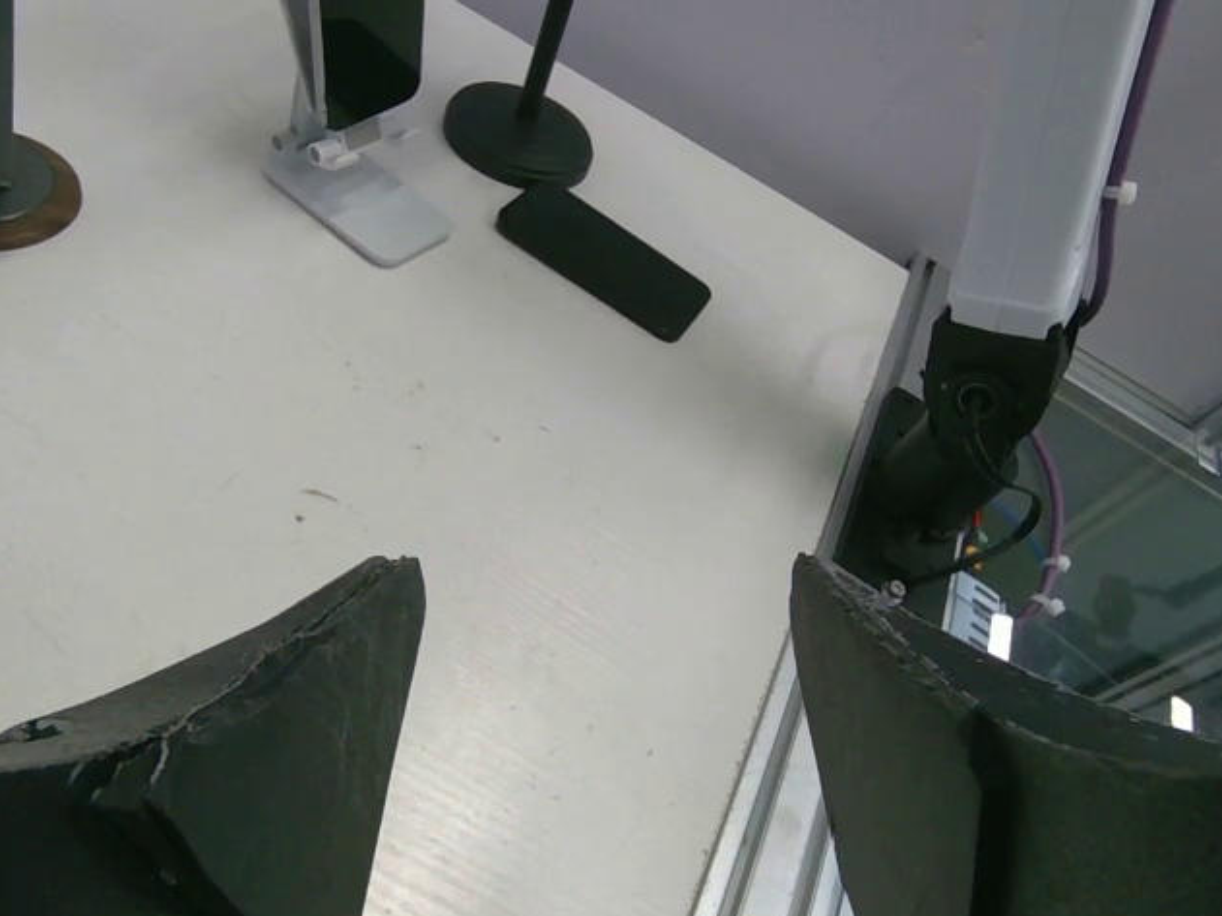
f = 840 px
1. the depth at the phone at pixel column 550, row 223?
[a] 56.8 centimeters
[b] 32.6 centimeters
a
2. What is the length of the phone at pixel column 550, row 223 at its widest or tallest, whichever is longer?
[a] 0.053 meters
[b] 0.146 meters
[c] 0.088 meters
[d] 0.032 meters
b
